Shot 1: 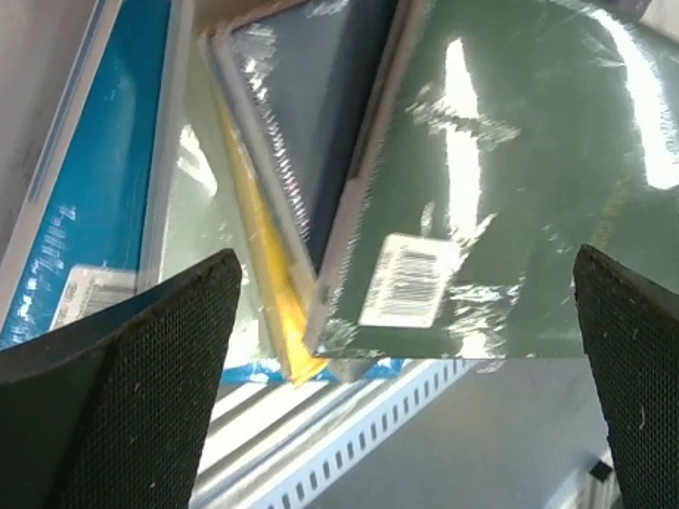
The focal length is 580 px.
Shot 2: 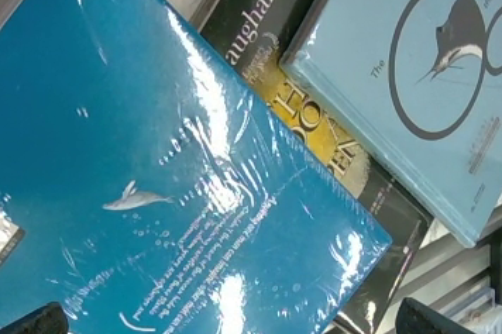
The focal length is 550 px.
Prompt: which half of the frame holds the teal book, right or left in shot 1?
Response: Right

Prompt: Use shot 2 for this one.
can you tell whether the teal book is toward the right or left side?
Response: Left

